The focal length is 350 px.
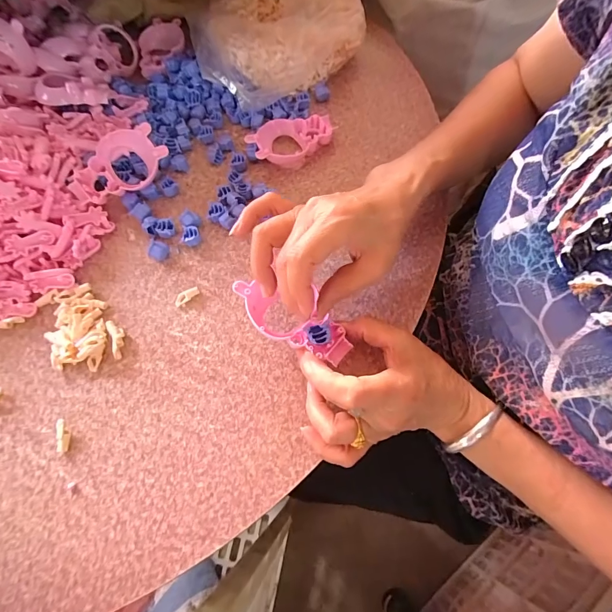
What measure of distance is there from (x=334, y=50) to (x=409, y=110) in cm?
11.9

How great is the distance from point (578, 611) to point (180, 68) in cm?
95.3

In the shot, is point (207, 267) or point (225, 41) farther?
point (225, 41)

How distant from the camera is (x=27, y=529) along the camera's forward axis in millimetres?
261

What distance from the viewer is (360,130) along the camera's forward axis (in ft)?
1.40

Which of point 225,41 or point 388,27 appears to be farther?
point 388,27

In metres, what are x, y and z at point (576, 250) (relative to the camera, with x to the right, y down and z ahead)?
(0.145, -0.030, 0.187)

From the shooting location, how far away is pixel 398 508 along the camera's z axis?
1.377 ft

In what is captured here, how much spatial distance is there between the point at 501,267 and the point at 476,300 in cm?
4.6

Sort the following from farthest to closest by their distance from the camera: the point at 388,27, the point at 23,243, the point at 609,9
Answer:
1. the point at 388,27
2. the point at 23,243
3. the point at 609,9

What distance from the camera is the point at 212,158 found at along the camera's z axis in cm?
40.8

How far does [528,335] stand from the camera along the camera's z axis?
23.4cm

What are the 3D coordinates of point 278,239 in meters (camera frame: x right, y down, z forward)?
(-0.020, -0.050, 0.262)

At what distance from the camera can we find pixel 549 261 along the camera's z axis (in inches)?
8.48

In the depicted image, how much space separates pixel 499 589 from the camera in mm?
700

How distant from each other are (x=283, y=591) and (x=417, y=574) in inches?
13.18

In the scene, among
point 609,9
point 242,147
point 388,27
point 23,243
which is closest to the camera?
point 609,9

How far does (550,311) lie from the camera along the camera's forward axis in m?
0.21

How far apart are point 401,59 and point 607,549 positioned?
0.58 m

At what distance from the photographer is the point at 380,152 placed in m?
0.41

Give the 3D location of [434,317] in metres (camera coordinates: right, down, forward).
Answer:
(0.130, 0.011, 0.353)

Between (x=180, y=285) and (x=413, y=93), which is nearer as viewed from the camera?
(x=180, y=285)

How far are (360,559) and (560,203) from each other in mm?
996
